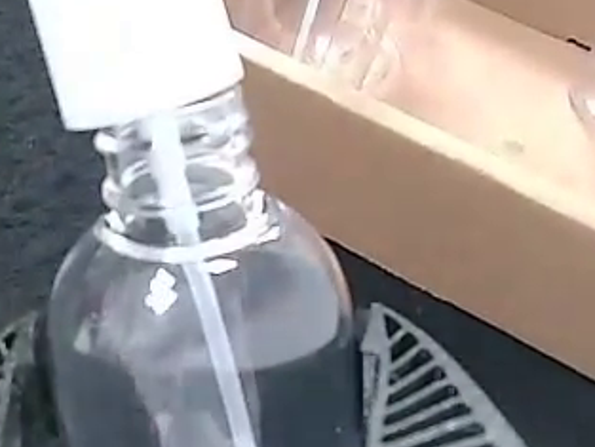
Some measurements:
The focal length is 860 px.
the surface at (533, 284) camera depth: 9.7 inches
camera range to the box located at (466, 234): 9.7 inches
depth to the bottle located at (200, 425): 4.5 inches
